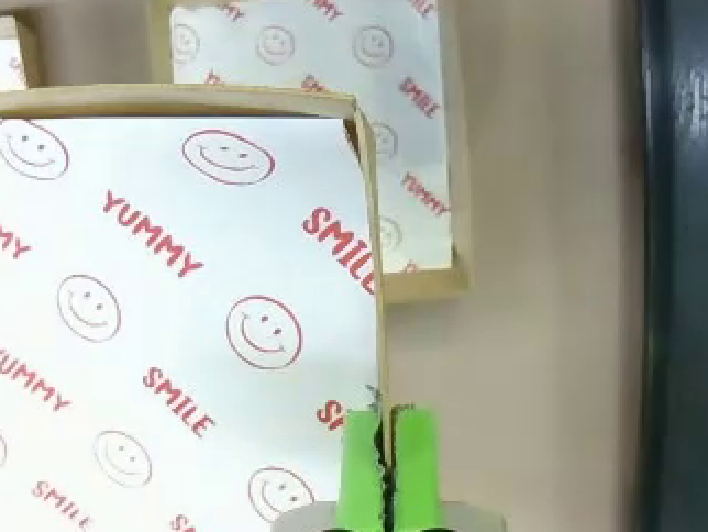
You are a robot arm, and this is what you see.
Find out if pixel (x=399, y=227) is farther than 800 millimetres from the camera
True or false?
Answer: False
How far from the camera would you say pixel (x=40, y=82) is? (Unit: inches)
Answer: Approx. 14.8 inches
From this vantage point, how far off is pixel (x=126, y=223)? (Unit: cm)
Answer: Approx. 15.3 centimetres
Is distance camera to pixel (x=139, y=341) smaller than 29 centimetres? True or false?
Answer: True
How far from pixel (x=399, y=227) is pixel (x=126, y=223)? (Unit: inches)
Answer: Approx. 8.9 inches
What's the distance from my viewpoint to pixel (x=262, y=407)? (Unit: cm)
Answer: Approx. 16.2 centimetres
